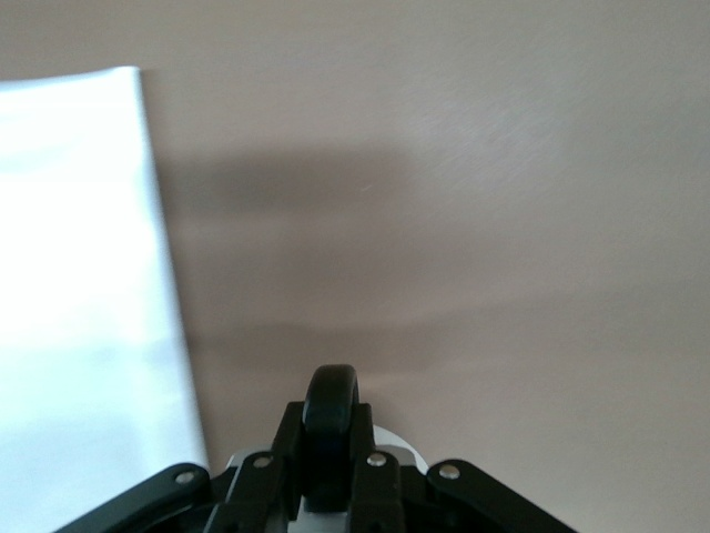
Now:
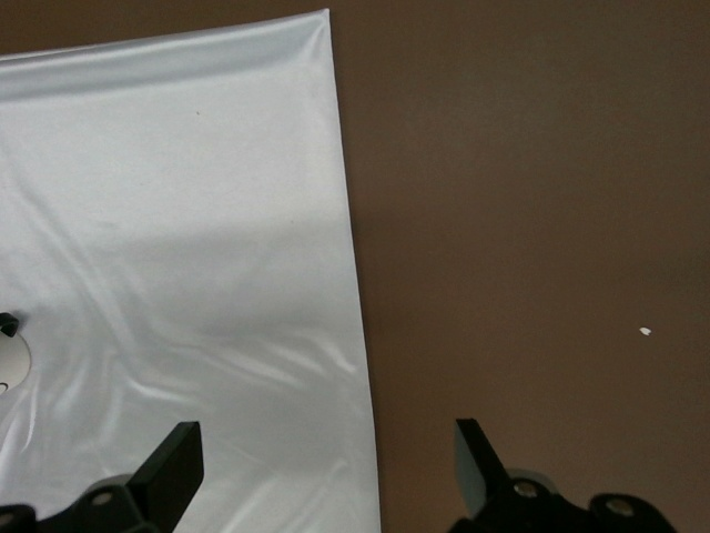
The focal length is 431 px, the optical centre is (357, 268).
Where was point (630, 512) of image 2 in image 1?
on the gripper
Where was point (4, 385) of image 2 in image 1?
out of view
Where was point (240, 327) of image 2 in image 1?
out of view
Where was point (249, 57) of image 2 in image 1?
out of view
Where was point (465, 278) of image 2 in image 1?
out of view
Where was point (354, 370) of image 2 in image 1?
out of view
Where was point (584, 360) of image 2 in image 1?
out of view
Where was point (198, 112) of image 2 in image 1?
out of view
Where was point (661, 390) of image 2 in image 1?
out of view
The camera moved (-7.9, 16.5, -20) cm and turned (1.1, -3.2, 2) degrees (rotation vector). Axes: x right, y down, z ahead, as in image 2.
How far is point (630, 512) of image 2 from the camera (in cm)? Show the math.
Match in image 1: it moves with the camera, so can't triangulate
Depth by eye ≈ 9.2 cm
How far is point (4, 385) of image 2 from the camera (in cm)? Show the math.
Match in image 1: out of view, so can't triangulate
Depth by eye ≈ 50.9 cm
